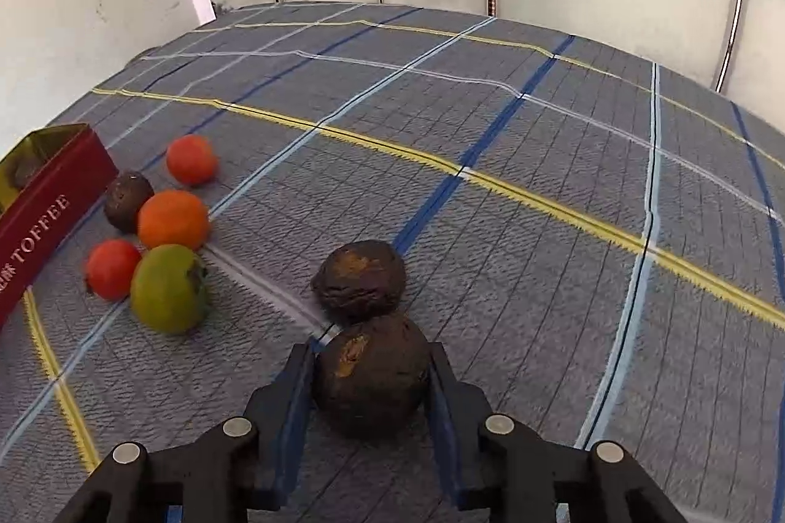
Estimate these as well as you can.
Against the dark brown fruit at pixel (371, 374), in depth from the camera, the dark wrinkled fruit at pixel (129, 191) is farther.
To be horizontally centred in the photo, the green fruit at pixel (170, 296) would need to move right.
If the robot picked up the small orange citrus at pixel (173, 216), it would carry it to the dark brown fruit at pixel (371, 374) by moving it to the right in the frame.
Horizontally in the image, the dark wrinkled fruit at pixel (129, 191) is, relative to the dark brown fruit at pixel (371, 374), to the left.
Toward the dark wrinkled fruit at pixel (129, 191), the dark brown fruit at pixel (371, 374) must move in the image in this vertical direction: up.
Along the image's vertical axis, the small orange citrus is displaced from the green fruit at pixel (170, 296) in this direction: up.
